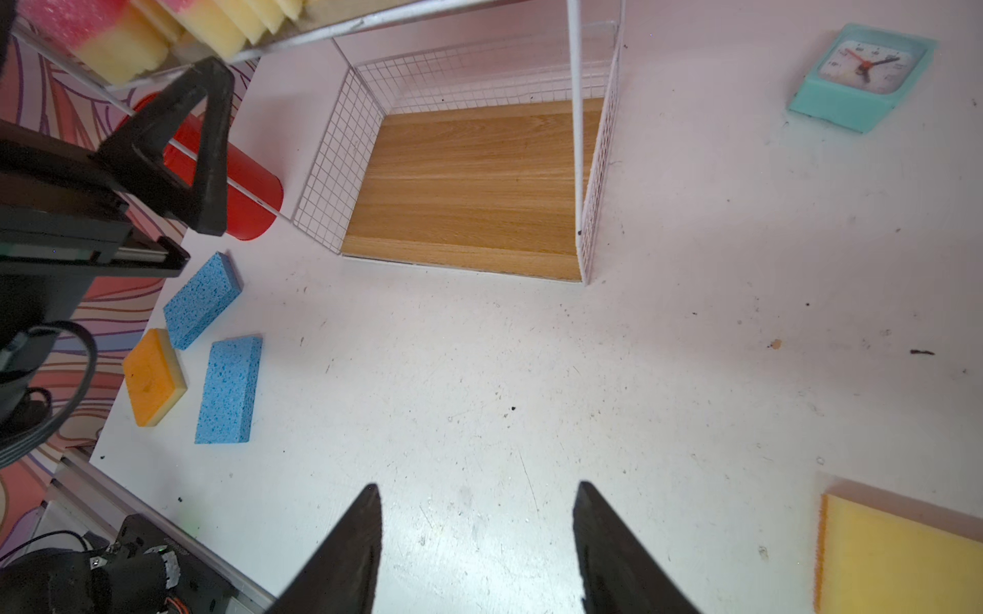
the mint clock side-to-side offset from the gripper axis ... 301 millimetres right
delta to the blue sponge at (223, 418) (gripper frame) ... 295 millimetres left, 213 millimetres down and 255 millimetres forward
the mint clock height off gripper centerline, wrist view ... 113 millimetres up
